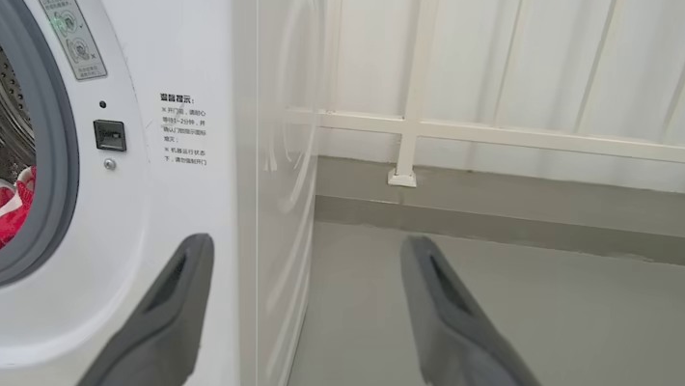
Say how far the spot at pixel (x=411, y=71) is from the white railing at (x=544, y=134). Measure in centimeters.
My estimate is 33.7 cm.
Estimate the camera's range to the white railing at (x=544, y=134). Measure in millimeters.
1134 mm from the camera.
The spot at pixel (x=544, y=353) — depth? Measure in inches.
It's roughly 33.3 in from the lens.
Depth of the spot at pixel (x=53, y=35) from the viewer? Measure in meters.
About 0.283 m from the camera.
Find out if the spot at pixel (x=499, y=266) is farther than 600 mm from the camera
yes
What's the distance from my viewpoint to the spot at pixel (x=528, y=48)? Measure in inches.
Maybe 43.8 in.
